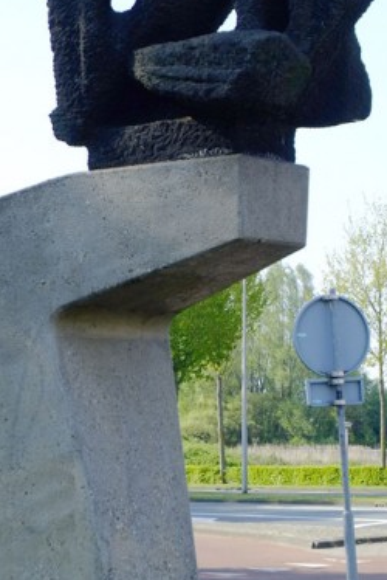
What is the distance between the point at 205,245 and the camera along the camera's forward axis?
19.3 feet

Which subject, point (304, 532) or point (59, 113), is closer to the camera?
point (59, 113)

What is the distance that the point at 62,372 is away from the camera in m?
6.15

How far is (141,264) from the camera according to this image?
6018mm

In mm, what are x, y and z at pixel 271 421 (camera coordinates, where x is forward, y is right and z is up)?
(77166, 4167, -6972)

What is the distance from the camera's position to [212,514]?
36.2 meters

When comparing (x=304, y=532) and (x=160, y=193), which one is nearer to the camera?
(x=160, y=193)

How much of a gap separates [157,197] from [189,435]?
2688 inches

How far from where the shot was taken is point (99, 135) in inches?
257

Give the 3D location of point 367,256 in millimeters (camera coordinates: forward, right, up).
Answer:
(49588, 5916, 1125)

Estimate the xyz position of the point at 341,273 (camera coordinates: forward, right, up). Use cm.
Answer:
(4978, 505, 55)

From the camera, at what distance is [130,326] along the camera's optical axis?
6.48m

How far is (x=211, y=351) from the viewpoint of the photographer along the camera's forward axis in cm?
5054

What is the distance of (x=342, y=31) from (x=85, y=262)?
150cm

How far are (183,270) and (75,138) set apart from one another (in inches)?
38.0

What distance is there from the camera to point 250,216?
19.2 feet

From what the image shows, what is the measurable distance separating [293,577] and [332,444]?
168ft

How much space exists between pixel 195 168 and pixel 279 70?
0.53m

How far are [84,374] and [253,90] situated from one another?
1.40 meters

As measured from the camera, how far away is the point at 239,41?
5.89 metres
